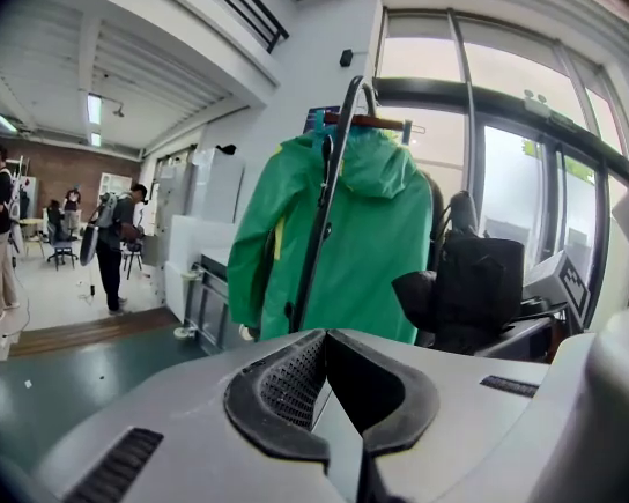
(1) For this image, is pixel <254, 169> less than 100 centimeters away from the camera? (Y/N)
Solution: N
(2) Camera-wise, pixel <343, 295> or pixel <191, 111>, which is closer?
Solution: pixel <343, 295>
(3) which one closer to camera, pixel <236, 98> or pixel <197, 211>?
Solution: pixel <197, 211>
